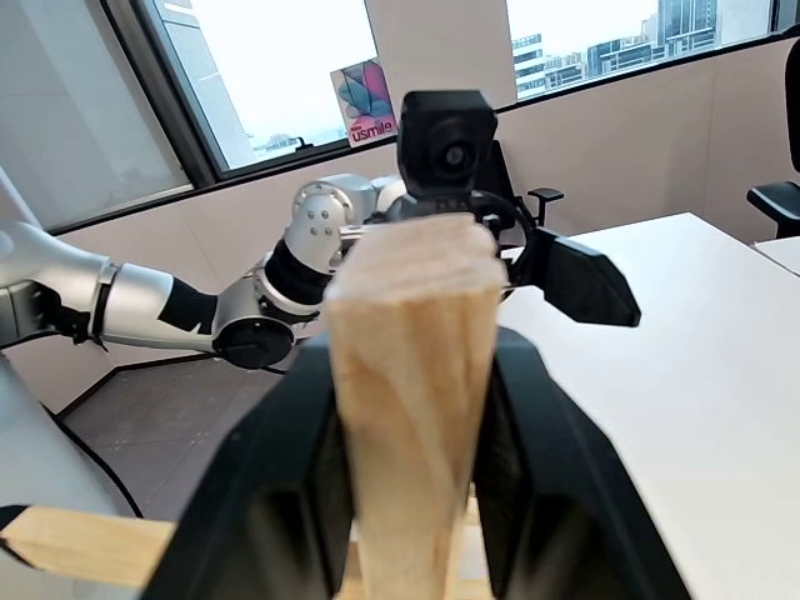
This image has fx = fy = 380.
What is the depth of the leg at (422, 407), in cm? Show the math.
True size: about 2.5 cm
Endpoints: (335, 393), (481, 417)
Size in the image = sqrt((481 - 335)^2 + (417 - 393)^2) = 148 px
Distance = focal length * true size / size in the image = 380 * 2.5 / 148 = 6.4 cm
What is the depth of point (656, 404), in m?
0.38
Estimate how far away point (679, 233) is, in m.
0.68
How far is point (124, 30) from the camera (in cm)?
165.4
